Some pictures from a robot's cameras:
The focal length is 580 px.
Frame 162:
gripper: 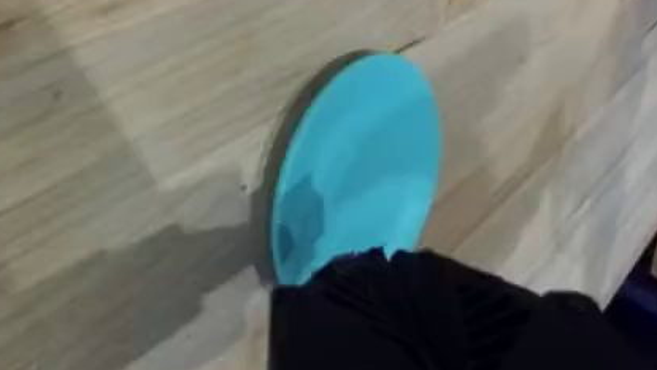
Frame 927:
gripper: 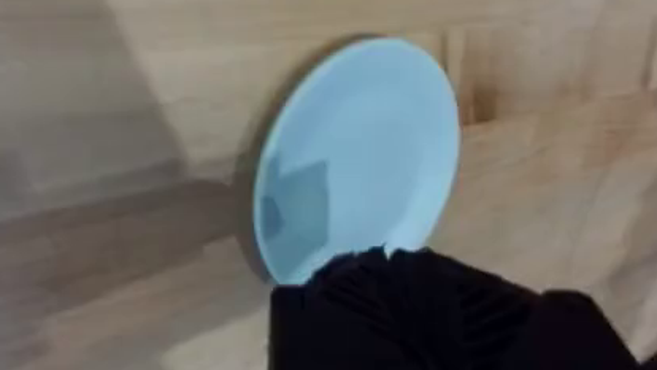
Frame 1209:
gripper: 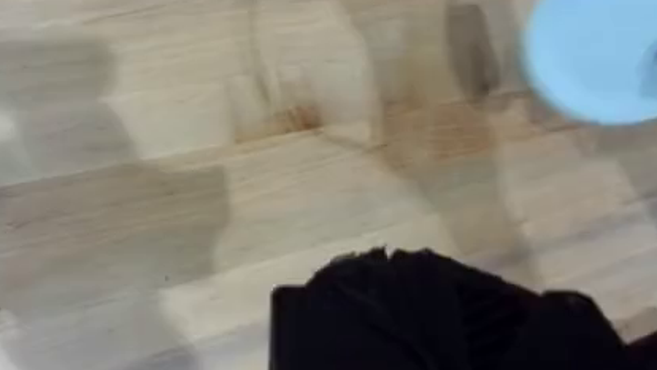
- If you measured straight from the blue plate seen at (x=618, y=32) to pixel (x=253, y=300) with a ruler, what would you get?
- approx. 30 cm
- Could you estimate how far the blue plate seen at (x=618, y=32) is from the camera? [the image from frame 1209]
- approx. 40 cm
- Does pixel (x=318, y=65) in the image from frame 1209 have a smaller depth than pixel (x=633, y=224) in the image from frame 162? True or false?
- true
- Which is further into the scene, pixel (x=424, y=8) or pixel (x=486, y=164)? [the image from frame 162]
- pixel (x=486, y=164)
